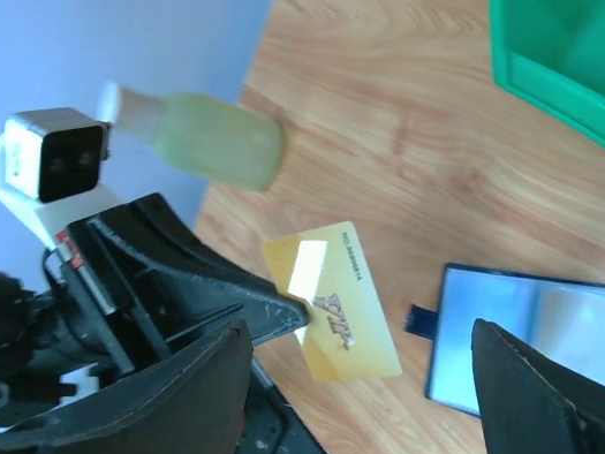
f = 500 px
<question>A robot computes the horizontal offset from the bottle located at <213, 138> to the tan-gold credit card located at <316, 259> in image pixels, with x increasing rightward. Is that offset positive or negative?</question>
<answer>positive</answer>
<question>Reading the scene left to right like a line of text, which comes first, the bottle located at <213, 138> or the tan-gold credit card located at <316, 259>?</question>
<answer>the bottle</answer>
